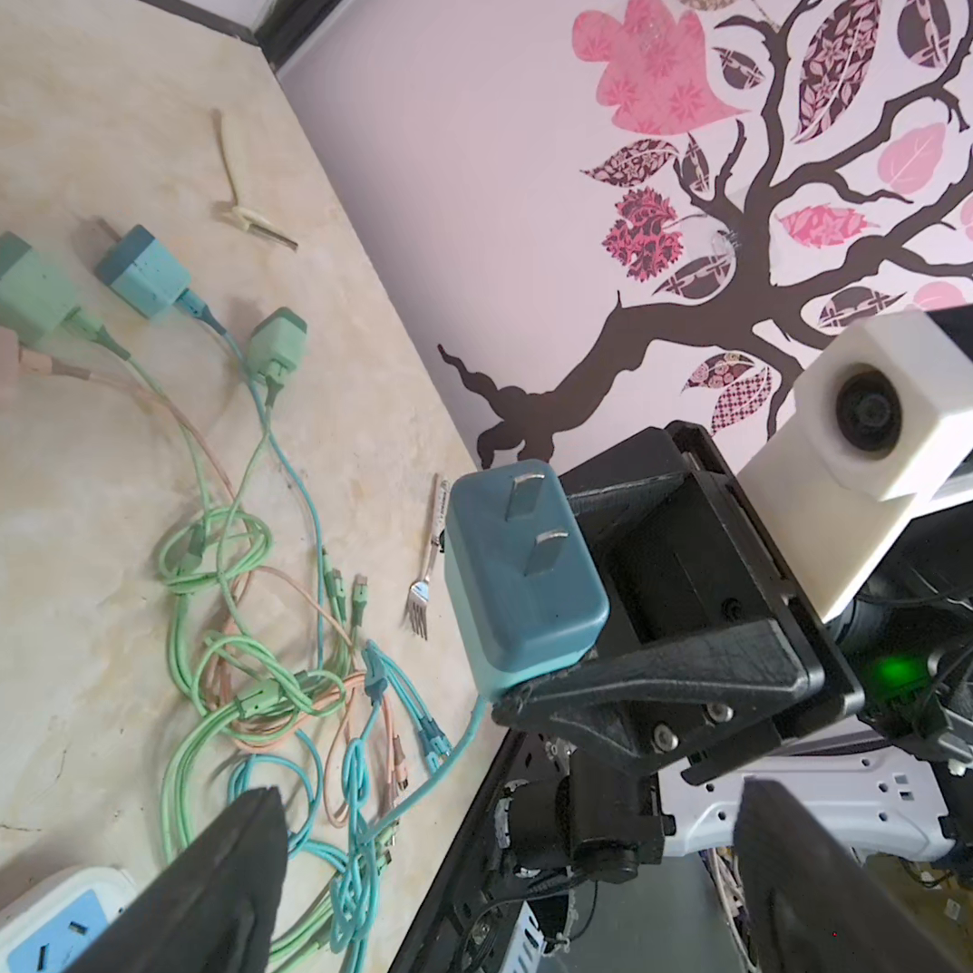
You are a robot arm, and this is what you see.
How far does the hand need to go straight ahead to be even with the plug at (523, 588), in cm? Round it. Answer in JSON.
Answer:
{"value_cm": 4}
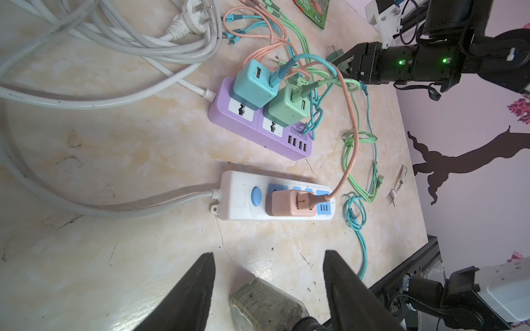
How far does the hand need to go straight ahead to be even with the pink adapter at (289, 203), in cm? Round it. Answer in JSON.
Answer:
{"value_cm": 9}
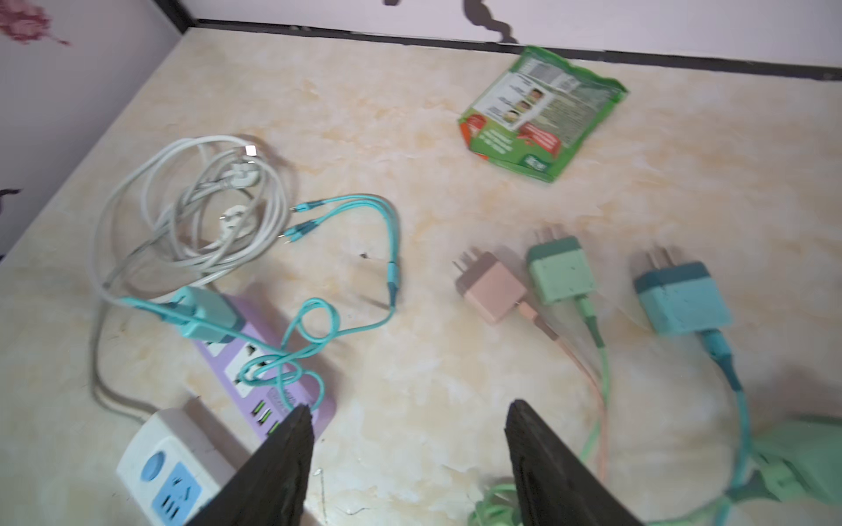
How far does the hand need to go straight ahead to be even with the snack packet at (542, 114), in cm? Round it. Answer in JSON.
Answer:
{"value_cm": 28}
